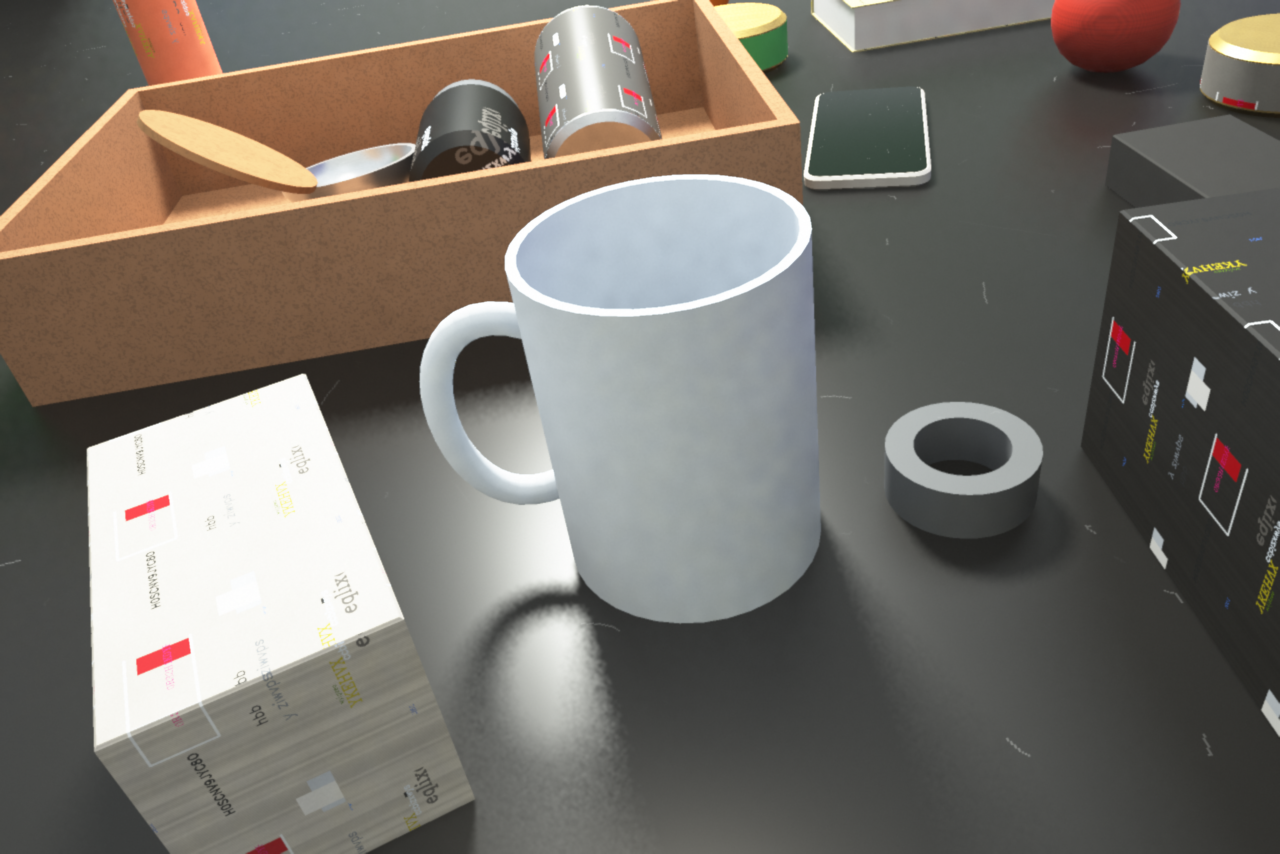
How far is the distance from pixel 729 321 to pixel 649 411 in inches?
1.29

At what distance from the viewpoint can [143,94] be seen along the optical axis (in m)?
0.64

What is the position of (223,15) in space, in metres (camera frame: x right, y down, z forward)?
(-0.492, -0.486, 1.170)

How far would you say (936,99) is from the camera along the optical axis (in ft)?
2.13

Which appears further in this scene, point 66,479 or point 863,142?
point 863,142

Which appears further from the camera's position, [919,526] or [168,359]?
[168,359]

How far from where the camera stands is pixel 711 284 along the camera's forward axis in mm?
332

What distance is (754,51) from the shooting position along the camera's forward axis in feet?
2.36

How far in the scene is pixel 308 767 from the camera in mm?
238

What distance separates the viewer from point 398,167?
556mm

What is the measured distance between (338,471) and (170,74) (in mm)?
583

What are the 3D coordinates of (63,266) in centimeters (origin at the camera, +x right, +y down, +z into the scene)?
(-25.6, -7.1, 44.0)

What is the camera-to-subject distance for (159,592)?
246mm

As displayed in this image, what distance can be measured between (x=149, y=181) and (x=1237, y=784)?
650 mm

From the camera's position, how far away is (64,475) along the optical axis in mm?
427

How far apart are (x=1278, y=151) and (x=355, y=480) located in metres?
0.44

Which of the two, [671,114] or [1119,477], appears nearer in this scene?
[1119,477]
